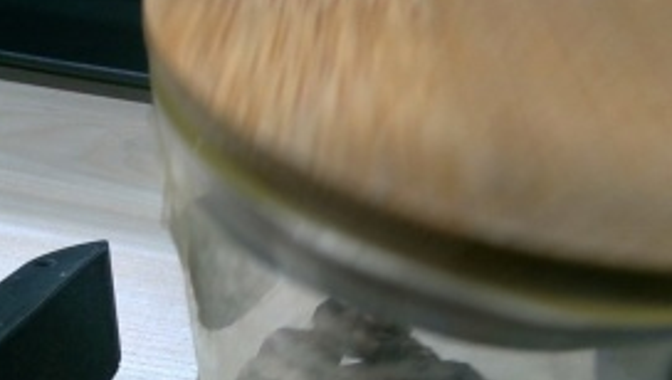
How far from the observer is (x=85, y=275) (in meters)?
0.075

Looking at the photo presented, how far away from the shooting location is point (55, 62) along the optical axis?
0.292 m

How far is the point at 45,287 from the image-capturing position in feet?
0.225

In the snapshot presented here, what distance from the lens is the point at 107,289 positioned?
0.267 feet

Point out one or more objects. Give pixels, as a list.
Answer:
- jar (443, 299)

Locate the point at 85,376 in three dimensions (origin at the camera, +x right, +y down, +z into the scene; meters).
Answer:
(-0.036, 0.027, 0.075)

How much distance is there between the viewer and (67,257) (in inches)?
3.04

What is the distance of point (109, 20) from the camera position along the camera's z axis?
1.080 ft

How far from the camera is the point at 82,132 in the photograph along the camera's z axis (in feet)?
0.893

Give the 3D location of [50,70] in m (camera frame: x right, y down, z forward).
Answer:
(-0.157, -0.066, 0.295)

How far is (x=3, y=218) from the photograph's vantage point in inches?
8.88

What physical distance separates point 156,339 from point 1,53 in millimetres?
204

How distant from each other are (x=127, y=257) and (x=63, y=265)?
151 mm

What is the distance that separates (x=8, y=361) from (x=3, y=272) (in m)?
0.174

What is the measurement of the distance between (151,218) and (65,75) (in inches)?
4.70
